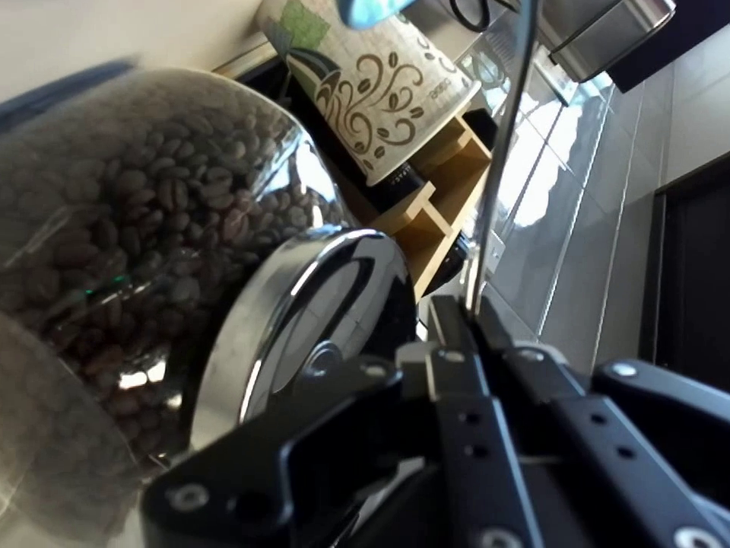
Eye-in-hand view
range to the spot at (161,421)	16 cm
depth reading for the spot at (126,132)	18 cm
camera range to the spot at (255,325)	16 cm
the spot at (161,128) observed depth	19 cm
more distant of the spot at (646,230) / the spot at (554,56)	the spot at (646,230)
camera depth of the spot at (160,386)	16 cm
